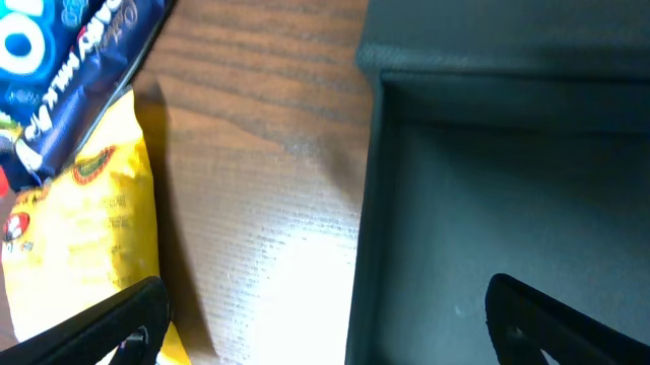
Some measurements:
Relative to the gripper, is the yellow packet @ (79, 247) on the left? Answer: yes
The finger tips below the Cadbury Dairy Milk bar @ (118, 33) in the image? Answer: Yes.
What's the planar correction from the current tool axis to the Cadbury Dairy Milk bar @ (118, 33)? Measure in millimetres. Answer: Move the gripper 107 millimetres left and 70 millimetres up.
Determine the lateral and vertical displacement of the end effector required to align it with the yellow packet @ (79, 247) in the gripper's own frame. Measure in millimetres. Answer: To center the yellow packet @ (79, 247) on the tool axis, the gripper moves 122 millimetres left and 28 millimetres down.
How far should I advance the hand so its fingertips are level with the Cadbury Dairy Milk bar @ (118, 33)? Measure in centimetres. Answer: 11.5 centimetres along the approach axis.
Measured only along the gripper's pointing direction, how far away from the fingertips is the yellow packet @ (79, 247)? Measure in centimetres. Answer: Still 6.3 centimetres.
